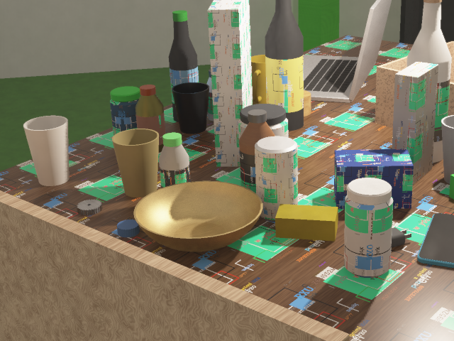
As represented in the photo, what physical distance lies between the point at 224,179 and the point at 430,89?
0.39 m

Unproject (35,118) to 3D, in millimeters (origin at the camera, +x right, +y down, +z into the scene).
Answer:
(-344, -92, 1406)

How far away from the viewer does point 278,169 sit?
46.99 inches

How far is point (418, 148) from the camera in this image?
132.2 centimetres

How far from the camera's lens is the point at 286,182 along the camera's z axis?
1206mm

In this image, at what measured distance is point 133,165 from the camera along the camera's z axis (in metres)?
1.31

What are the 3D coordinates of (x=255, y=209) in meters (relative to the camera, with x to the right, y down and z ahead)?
(0.043, 0.060, 1.198)

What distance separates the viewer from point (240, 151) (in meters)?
1.27

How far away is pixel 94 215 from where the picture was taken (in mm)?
1284

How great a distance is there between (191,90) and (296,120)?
230 millimetres

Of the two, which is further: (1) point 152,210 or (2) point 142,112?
(2) point 142,112

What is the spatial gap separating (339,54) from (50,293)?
1.35 m

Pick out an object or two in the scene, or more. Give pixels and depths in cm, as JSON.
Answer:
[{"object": "box", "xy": [375, 167], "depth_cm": 122.9}]

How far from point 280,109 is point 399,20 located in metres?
3.62

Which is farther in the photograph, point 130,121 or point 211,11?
point 130,121

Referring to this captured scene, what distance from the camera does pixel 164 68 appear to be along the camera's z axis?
474.1 centimetres

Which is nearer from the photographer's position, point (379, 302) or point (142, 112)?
point (379, 302)

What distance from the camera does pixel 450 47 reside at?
1.71m
